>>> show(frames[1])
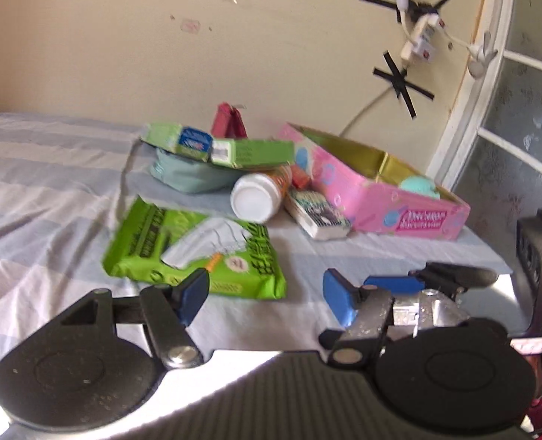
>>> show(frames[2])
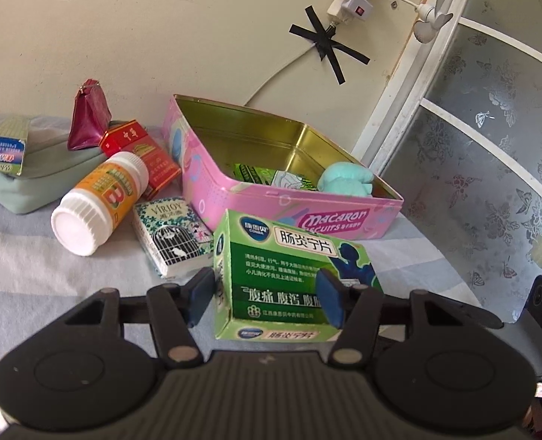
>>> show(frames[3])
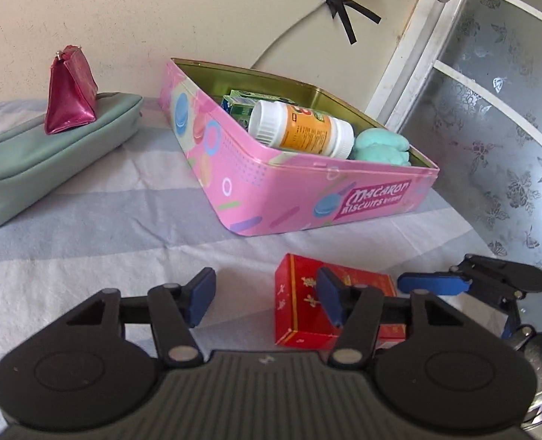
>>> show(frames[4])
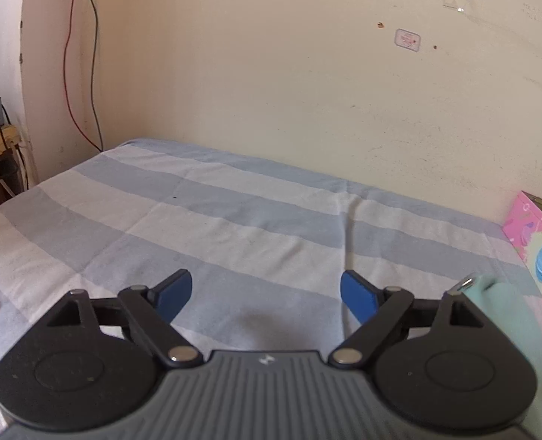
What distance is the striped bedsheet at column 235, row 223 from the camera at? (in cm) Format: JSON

{"value_cm": 26.4}

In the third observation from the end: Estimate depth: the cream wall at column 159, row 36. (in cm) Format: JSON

{"value_cm": 35.7}

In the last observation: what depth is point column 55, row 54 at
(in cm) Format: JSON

{"value_cm": 32.5}

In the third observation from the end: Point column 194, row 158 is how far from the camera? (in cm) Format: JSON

{"value_cm": 27.5}

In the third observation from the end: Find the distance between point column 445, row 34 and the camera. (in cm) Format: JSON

{"value_cm": 50.4}

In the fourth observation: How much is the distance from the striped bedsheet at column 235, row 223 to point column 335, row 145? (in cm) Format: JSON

{"value_cm": 20.2}

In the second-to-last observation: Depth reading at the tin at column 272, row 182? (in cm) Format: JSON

{"value_cm": 17.8}

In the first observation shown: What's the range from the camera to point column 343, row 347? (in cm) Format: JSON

{"value_cm": 6.5}

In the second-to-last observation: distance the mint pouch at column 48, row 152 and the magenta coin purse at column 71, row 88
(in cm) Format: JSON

{"value_cm": 7.4}

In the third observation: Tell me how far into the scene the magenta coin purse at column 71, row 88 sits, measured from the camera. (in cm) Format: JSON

{"value_cm": 17.6}

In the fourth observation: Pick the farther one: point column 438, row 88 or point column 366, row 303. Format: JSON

{"value": "point column 438, row 88"}

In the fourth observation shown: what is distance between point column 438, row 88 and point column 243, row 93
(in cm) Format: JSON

{"value_cm": 27.6}

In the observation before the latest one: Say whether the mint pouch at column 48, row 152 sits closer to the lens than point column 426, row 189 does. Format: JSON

{"value": true}

